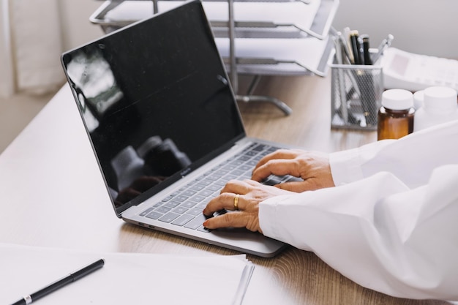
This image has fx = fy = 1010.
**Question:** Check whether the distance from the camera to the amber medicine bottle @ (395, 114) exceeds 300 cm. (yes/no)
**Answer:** No

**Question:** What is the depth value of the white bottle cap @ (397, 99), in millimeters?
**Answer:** Close to 1514 mm.

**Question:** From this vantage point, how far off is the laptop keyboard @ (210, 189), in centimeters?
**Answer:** That's 146.8 cm.

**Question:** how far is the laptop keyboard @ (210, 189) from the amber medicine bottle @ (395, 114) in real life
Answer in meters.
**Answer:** About 0.307 m.

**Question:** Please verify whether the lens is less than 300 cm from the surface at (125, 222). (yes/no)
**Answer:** Yes

